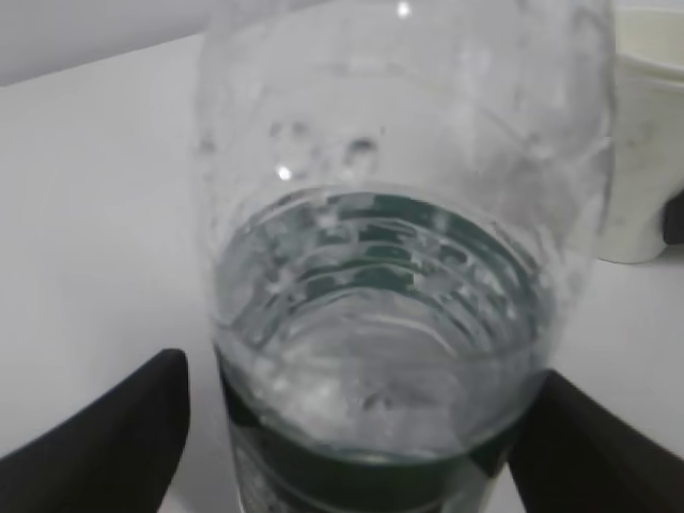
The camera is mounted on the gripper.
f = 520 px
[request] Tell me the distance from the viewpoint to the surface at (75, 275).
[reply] 21.2 centimeters or so.
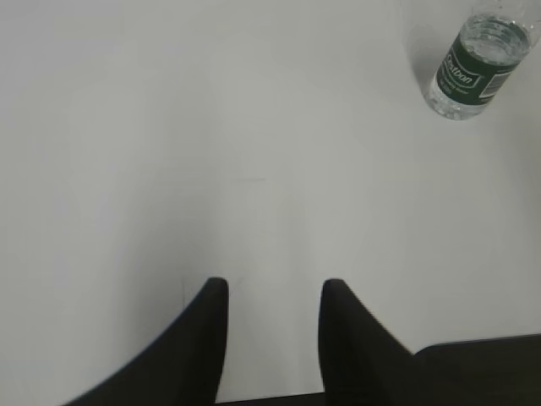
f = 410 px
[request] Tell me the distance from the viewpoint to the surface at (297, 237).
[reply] 35.0 centimeters or so.
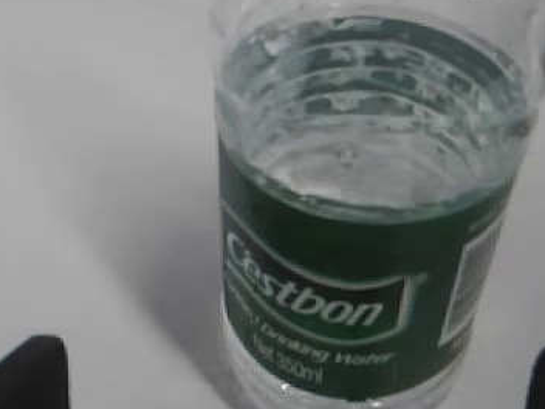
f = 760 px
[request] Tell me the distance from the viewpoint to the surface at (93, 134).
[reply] 26.3 centimeters or so.
